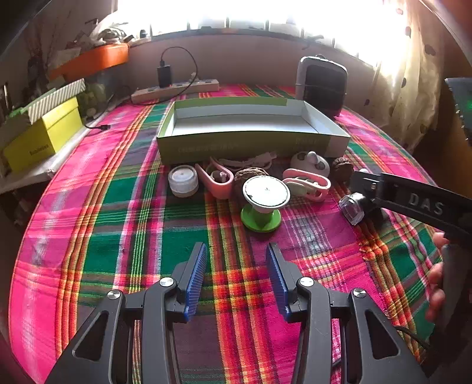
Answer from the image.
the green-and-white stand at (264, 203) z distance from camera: 11.8 cm.
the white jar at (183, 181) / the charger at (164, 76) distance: 43.5 cm.
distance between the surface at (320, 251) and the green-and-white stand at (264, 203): 6.2 cm.
